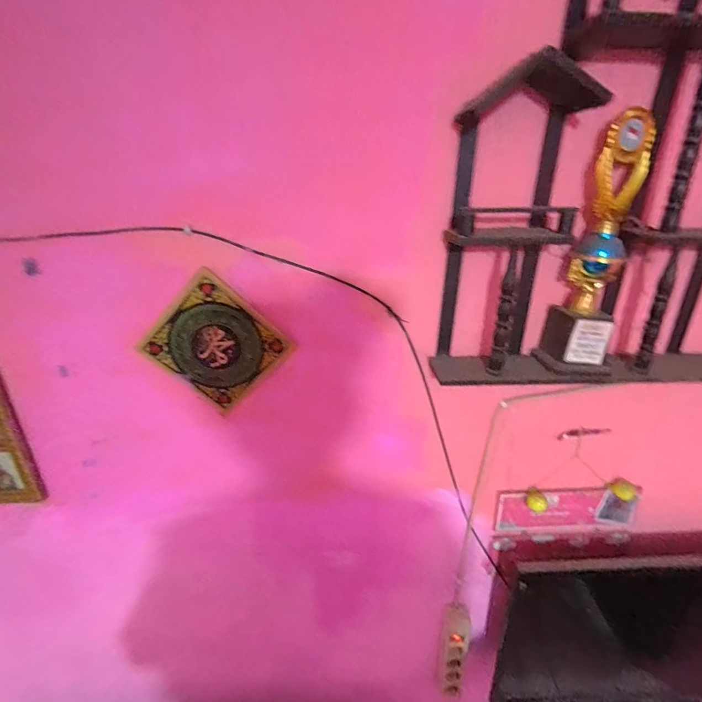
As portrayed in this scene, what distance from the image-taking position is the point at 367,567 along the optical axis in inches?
40.37

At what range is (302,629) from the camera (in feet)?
3.656

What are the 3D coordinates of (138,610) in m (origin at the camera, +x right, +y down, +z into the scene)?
(-0.552, 0.675, 1.065)

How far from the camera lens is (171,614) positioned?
3.555 ft

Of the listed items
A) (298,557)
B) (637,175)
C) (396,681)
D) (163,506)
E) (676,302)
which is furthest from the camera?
(396,681)

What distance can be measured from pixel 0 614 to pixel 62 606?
177 millimetres

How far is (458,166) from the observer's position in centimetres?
63.2

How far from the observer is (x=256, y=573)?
1072mm

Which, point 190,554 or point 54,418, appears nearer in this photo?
point 54,418

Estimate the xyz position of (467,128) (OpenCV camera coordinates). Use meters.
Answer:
(0.174, -0.331, 0.609)

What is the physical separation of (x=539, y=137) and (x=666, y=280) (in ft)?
0.951

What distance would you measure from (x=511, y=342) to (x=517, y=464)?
10.77 inches

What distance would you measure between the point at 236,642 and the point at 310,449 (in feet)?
2.149

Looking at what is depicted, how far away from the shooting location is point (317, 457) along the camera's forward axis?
0.926 metres

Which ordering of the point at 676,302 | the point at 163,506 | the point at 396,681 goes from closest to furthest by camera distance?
the point at 676,302, the point at 163,506, the point at 396,681

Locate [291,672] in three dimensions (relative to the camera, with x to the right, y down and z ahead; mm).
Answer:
(-168, 911, 1158)

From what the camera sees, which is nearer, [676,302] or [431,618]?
[676,302]

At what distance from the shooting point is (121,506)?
2.954ft

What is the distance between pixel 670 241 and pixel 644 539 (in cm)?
69.0

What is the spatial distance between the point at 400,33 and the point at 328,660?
1449 mm

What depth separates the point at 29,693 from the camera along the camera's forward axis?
1196 mm

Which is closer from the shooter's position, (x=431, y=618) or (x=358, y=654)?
(x=431, y=618)

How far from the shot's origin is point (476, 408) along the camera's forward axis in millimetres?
791
